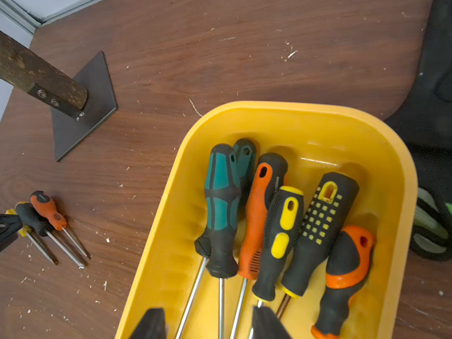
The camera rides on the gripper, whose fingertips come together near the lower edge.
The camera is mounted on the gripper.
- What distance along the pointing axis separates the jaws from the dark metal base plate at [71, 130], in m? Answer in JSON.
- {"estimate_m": 0.367}
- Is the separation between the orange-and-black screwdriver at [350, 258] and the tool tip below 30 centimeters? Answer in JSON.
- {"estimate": true}
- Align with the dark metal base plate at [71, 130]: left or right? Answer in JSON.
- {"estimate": "left"}
